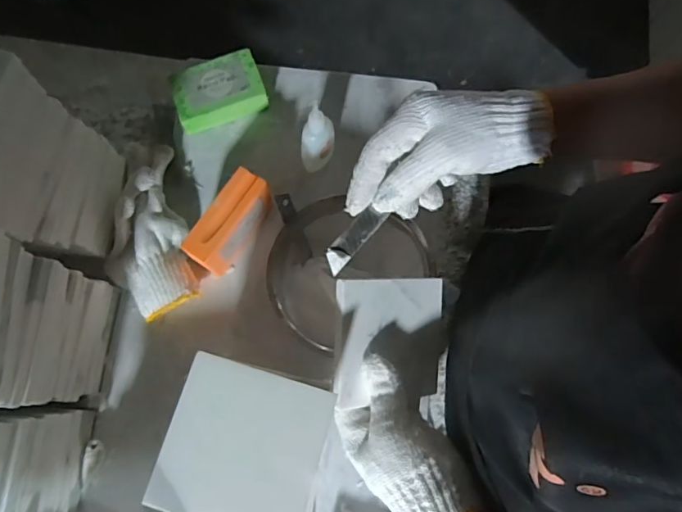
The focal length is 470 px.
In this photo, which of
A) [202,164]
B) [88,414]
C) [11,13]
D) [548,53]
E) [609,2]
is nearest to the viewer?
[88,414]

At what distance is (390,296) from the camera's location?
38.2 centimetres

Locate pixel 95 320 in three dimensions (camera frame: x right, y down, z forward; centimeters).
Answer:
(-21.8, 5.7, 41.1)

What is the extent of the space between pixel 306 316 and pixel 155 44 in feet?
4.699

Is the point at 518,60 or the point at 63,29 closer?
the point at 63,29

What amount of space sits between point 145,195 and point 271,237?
0.125 meters

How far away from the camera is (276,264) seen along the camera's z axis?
0.439 meters

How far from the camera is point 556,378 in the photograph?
21.2 centimetres

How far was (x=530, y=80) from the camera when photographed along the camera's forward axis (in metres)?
1.636

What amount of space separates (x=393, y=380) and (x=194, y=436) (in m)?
0.147

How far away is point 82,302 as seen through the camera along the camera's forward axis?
1.242 ft

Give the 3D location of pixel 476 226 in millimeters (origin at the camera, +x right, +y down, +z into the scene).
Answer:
(140, -31, 500)

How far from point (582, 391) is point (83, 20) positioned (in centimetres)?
166.6

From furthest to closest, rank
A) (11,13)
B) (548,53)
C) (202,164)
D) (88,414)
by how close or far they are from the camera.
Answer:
(548,53) > (11,13) > (202,164) > (88,414)

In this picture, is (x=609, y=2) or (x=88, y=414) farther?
(x=609, y=2)

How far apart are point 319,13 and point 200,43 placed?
41.8cm

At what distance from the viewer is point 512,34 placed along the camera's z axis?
163.2 cm

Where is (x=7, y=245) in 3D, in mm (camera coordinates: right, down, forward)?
(-201, -6, 277)

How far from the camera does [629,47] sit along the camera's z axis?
6.371ft

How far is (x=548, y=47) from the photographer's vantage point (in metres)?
1.624

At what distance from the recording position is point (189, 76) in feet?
1.586

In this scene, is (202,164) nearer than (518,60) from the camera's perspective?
Yes

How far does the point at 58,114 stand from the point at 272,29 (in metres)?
1.415
